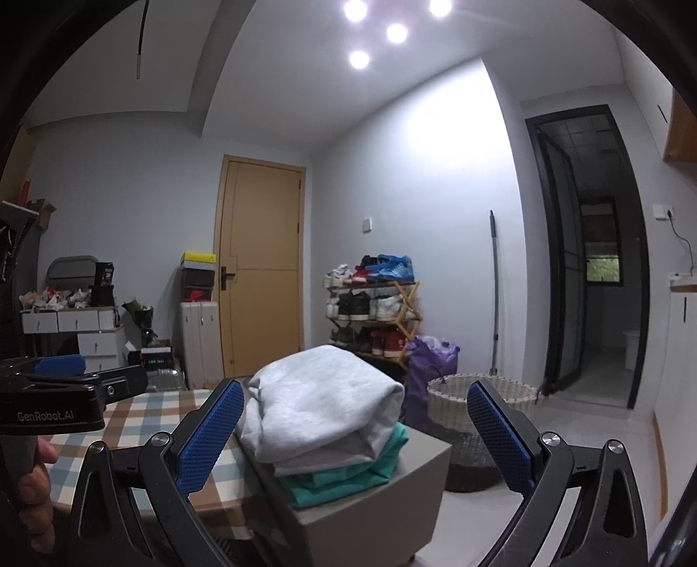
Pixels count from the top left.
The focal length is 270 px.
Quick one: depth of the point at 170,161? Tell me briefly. About 1.68 meters from the camera.
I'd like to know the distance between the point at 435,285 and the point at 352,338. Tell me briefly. It's about 0.60 meters.
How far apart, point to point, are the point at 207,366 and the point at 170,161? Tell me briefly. Around 1.77 meters.
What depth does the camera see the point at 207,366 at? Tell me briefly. I'd estimate 1.57 meters.
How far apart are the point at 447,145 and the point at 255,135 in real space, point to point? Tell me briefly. Close to 1.76 meters.
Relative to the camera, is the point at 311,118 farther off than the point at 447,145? Yes.
